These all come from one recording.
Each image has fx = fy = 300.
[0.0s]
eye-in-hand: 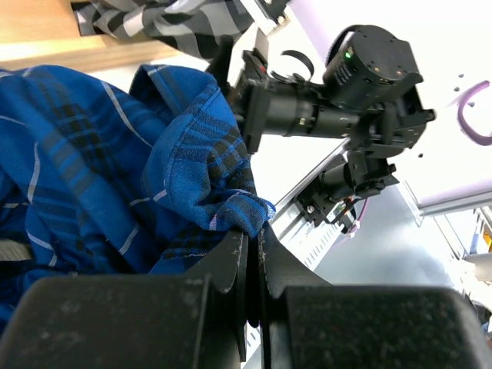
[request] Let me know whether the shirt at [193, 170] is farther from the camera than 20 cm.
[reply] No
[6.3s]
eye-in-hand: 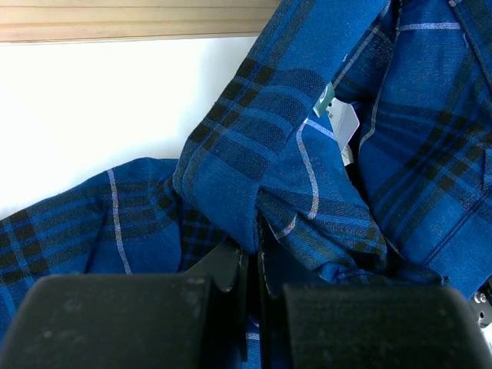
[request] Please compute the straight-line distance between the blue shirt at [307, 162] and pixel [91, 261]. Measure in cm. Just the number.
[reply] 15
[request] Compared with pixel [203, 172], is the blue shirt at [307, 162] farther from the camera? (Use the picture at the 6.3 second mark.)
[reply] Yes
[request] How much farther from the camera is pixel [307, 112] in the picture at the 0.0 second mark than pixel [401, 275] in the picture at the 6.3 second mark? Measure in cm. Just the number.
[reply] 13
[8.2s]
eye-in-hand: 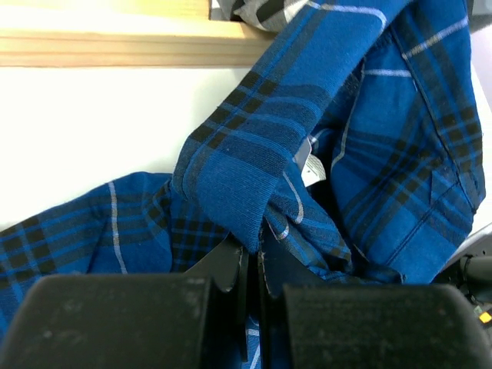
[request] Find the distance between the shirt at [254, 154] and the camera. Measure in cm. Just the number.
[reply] 10
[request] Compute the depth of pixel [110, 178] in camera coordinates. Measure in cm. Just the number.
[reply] 25
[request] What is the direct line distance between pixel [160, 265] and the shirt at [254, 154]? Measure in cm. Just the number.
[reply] 15
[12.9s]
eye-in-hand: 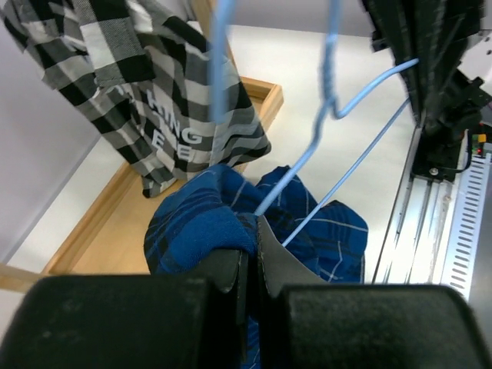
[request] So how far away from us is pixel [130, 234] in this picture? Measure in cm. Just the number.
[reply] 61
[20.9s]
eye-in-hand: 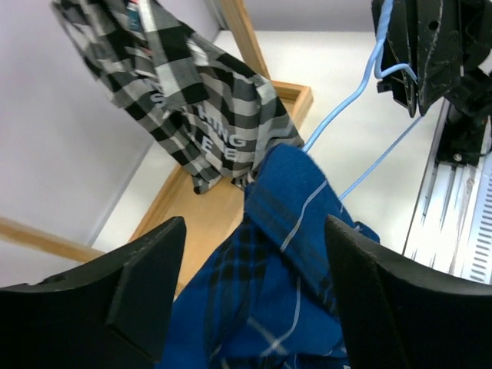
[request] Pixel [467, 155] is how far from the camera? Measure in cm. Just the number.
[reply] 56
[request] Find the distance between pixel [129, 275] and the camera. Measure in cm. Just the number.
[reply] 9
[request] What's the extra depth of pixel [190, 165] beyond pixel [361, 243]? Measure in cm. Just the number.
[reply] 62
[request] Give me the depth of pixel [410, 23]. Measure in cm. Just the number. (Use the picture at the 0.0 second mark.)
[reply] 64
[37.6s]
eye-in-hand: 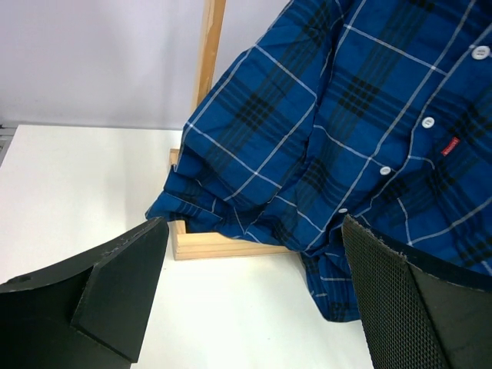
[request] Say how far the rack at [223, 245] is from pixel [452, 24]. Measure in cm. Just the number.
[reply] 40
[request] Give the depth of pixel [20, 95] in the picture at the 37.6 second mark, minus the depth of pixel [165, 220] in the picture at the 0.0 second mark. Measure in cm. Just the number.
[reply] 47
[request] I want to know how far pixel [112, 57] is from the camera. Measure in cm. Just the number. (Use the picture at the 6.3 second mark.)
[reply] 24
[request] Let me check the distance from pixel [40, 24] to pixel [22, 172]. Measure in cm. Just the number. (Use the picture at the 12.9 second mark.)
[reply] 45
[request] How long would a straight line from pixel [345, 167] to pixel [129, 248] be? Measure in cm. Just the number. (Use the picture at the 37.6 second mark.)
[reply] 32
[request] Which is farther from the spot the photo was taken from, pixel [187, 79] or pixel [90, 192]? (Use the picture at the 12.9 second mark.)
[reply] pixel [90, 192]
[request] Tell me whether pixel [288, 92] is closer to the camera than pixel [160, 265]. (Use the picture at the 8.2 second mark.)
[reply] Yes
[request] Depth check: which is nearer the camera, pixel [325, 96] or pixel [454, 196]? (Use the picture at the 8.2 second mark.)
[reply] pixel [325, 96]
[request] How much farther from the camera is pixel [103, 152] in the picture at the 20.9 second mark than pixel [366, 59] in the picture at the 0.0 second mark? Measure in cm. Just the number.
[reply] 56
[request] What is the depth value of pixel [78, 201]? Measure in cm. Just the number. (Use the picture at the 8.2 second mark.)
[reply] 21
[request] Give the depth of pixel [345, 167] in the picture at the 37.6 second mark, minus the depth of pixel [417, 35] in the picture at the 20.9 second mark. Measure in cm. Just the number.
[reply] 11
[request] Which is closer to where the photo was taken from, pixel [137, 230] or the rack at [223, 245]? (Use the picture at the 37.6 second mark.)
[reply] pixel [137, 230]
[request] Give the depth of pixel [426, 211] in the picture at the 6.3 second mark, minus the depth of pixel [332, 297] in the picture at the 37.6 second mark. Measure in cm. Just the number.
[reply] -32
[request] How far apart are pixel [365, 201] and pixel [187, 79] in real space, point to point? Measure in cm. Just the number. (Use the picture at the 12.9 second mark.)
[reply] 38
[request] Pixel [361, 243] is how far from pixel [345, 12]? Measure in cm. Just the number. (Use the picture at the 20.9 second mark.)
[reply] 89
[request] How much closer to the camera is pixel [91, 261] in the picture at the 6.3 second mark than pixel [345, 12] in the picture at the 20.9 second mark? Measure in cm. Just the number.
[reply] 62
